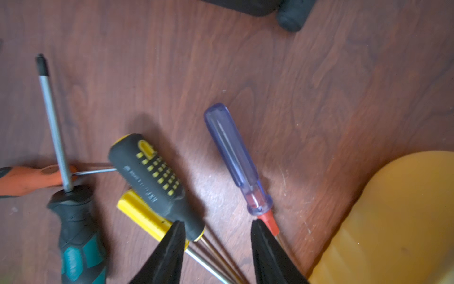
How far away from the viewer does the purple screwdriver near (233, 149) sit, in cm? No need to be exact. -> 11 cm.
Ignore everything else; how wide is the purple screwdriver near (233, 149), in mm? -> 19 mm.
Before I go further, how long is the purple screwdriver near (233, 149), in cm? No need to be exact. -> 11 cm.
